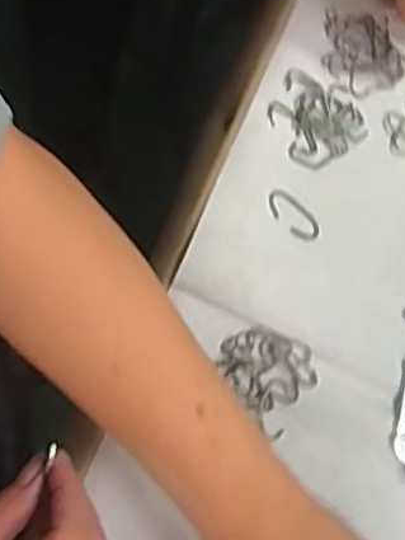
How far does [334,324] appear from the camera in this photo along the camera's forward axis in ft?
1.528

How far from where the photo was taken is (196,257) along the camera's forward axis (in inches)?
17.73

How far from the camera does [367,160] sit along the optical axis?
1.602ft

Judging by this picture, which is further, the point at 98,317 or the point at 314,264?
the point at 314,264

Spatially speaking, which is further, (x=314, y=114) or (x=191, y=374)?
(x=314, y=114)

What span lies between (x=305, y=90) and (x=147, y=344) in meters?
0.243

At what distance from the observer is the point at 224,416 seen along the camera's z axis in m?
0.338

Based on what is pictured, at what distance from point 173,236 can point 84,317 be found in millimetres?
151

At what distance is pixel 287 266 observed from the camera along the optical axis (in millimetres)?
464

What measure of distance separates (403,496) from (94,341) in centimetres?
22.9

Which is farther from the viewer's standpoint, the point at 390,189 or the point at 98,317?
the point at 390,189

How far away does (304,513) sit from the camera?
34.4 centimetres

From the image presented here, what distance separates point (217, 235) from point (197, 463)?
0.160 meters

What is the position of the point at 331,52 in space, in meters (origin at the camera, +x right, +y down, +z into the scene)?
(0.091, -0.153, 0.496)

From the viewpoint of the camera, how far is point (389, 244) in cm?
48.0

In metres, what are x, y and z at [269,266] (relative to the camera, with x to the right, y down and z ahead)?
(0.041, -0.004, 0.461)

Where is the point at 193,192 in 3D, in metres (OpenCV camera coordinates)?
(-0.006, -0.051, 0.462)

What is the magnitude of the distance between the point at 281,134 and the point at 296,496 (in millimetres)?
232

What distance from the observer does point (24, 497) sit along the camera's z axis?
0.338 meters

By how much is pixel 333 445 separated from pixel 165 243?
151 millimetres

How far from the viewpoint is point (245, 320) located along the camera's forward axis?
0.455 m
